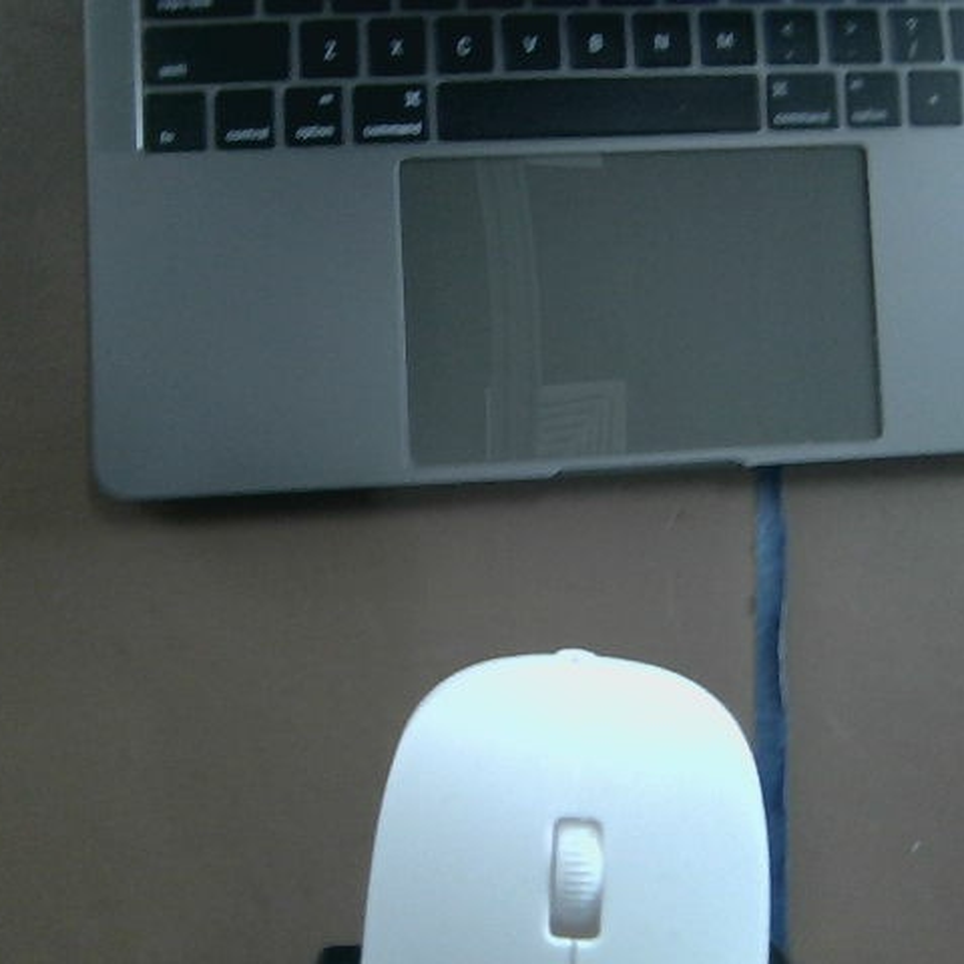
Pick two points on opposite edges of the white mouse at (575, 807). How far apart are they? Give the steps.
True span ≈ 5.2 cm
Edges: (382, 807), (762, 807)
Span in pixels = 762 − 382 = 380 px
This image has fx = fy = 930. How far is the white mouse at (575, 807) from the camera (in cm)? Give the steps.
Depth = focal length × true span / span in pixels = 930 × 5.2 / 380 = 12.7 cm
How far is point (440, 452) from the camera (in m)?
0.264
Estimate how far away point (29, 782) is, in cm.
25.4
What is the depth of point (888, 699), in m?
0.272
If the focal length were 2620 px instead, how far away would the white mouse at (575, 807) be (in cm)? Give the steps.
Depth = focal length × true span / span in pixels = 2620 × 5.2 / 380 = 35.9 cm
